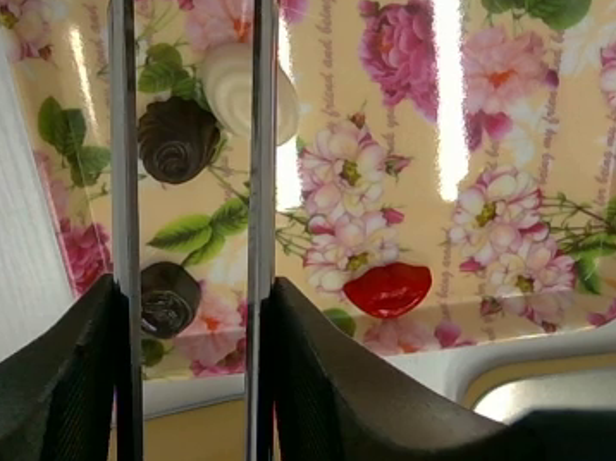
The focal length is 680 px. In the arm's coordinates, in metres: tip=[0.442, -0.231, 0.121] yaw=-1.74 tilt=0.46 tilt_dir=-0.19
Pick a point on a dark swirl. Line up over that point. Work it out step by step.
Dark swirl: pixel (178, 131)
Spot straight below the gripper: (193, 166)
Offset right in the picture ≈ -0.006 m
Offset up in the picture ≈ 0.011 m
Picture right, in the arm's axes = (cos(yaw), sin(yaw)) = (cos(-1.74), sin(-1.74)) = (-0.168, -0.986)
Picture up, in the arm's axes = (-sin(yaw), cos(yaw)) = (0.986, -0.168)
Move = offset right * picture right + offset up * picture up = -0.006 * (-0.168, -0.986) + 0.011 * (0.986, -0.168) = (0.012, 0.004) m
New position = tip + move = (0.442, -0.231) + (0.012, 0.004) = (0.454, -0.227) m
Length of the move = sqrt(0.012^2 + 0.004^2) = 0.013 m
Lined up to begin with (within 0.02 m)? 0.013 < 0.02, so yes
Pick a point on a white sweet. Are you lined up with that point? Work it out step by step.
White sweet: pixel (227, 66)
Spot straight below the gripper: (193, 166)
Offset right in the picture ≈ 0.011 m
Offset up in the picture ≈ 0.032 m
Picture right, in the arm's axes = (cos(yaw), sin(yaw)) = (cos(-1.74), sin(-1.74)) = (-0.168, -0.986)
Picture up, in the arm's axes = (-sin(yaw), cos(yaw)) = (0.986, -0.168)
Move = offset right * picture right + offset up * picture up = 0.011 * (-0.168, -0.986) + 0.032 * (0.986, -0.168) = (0.030, -0.016) m
New position = tip + move = (0.442, -0.231) + (0.030, -0.016) = (0.472, -0.247) m
Length of the move = sqrt(0.030^2 + (-0.016)^2) = 0.034 m
Lined up (within 0.02 m)? 0.034 >= 0.02, so no
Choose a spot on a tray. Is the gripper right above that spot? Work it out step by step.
Tray: pixel (487, 69)
Spot straight below the gripper: (193, 166)
Offset right in the picture ≈ 0.098 m
Offset up in the picture ≈ 0.030 m
Picture right, in the arm's axes = (cos(yaw), sin(yaw)) = (cos(-1.74), sin(-1.74)) = (-0.168, -0.986)
Picture up, in the arm's axes = (-sin(yaw), cos(yaw)) = (0.986, -0.168)
Move = offset right * picture right + offset up * picture up = 0.098 * (-0.168, -0.986) + 0.030 * (0.986, -0.168) = (0.013, -0.102) m
New position = tip + move = (0.442, -0.231) + (0.013, -0.102) = (0.455, -0.333) m
Length of the move = sqrt(0.013^2 + (-0.102)^2) = 0.103 m
Lined up (within 0.02 m)? 0.103 >= 0.02, so no
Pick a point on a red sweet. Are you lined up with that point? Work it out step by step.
Red sweet: pixel (391, 289)
Spot straight below the gripper: (193, 166)
Offset right in the picture ≈ 0.074 m
Offset up in the picture ≈ -0.054 m
Picture right, in the arm's axes = (cos(yaw), sin(yaw)) = (cos(-1.74), sin(-1.74)) = (-0.168, -0.986)
Picture up, in the arm's axes = (-sin(yaw), cos(yaw)) = (0.986, -0.168)
Move = offset right * picture right + offset up * picture up = 0.074 * (-0.168, -0.986) + (-0.054) * (0.986, -0.168) = (-0.066, -0.064) m
New position = tip + move = (0.442, -0.231) + (-0.066, -0.064) = (0.376, -0.295) m
Length of the move = sqrt((-0.066)^2 + (-0.064)^2) = 0.092 m
Lined up (within 0.02 m)? 0.092 >= 0.02, so no
